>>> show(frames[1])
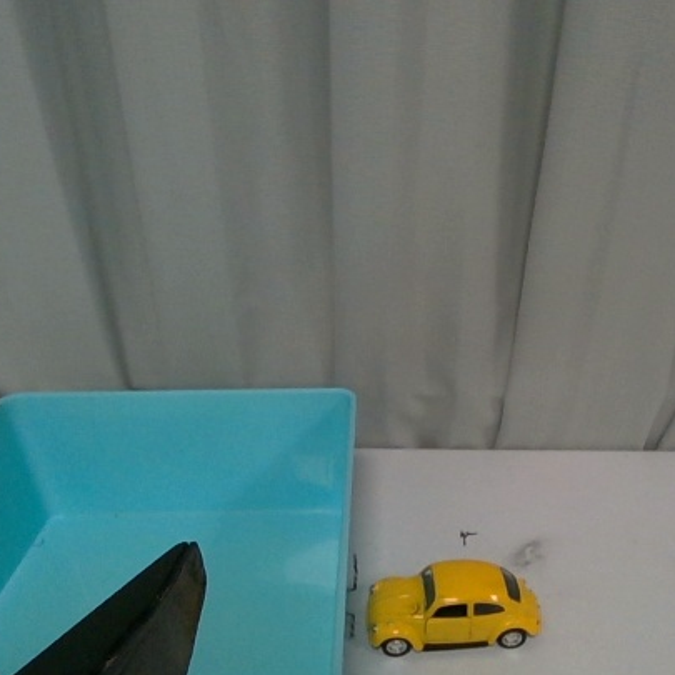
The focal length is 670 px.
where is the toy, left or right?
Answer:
right
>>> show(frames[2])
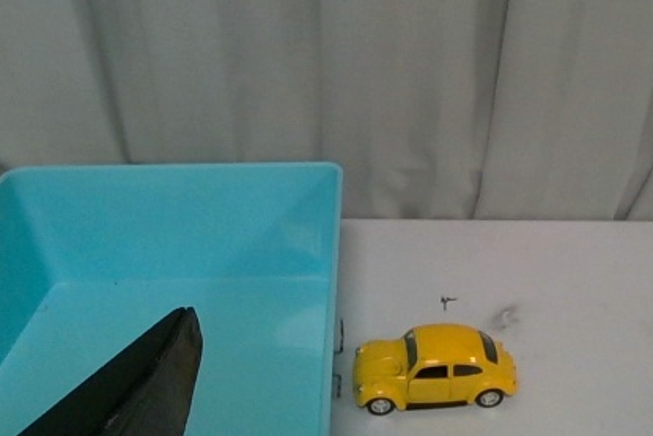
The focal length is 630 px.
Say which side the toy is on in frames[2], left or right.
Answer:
right
